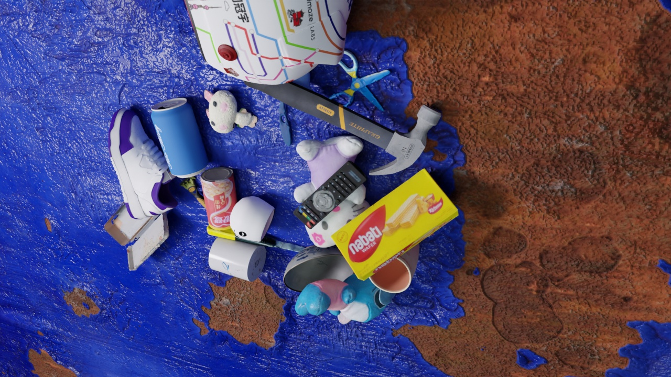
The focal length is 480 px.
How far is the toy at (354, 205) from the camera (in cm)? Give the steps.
Edge pixels: (330, 137), (330, 246)
True span across the line of sight ~ 19.8 cm
Span in the image = 246 - 137 = 109 px
Depth = focal length * true span / span in the image = 480 * 19.8 / 109 = 87.2 cm
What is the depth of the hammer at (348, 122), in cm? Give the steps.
Edge pixels: (244, 82), (441, 116)
True span across the line of sight ~ 32.2 cm
Span in the image = sqrt((441 - 244)**2 + (116 - 82)**2) = 200 px
Depth = focal length * true span / span in the image = 480 * 32.2 / 200 = 77.3 cm
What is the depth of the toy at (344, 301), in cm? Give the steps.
Edge pixels: (302, 290), (385, 307)
True span across the line of sight ~ 17.1 cm
Span in the image = sqrt((385 - 302)**2 + (307 - 290)**2) = 85 px
Depth = focal length * true span / span in the image = 480 * 17.1 / 85 = 96.6 cm
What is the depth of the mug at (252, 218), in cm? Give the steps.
Edge pixels: (259, 198), (241, 238)
True span across the line of sight ~ 9.3 cm
Span in the image = sqrt((259 - 241)**2 + (238 - 198)**2) = 44 px
Depth = focal length * true span / span in the image = 480 * 9.3 / 44 = 101.5 cm
